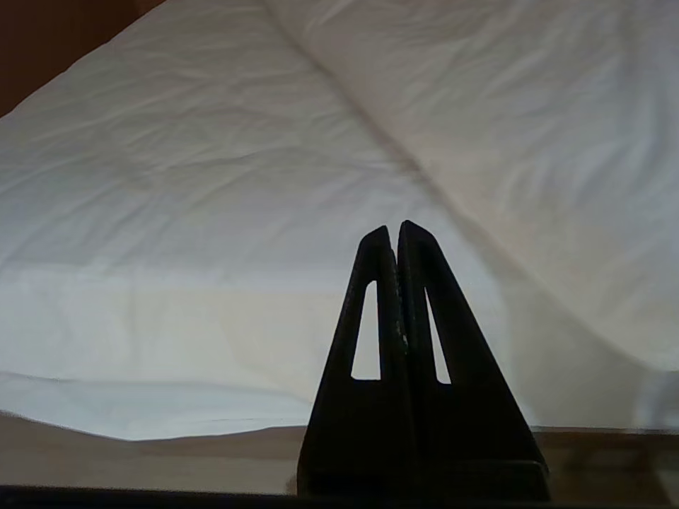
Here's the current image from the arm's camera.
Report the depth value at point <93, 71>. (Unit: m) 0.84 meters or so.
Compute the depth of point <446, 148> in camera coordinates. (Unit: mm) 409 millimeters from the camera.
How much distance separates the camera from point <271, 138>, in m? About 0.60 meters.
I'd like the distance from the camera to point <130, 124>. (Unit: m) Depth: 0.66 meters.
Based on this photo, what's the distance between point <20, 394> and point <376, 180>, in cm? roughly 55 centimeters
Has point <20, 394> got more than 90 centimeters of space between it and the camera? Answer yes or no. no
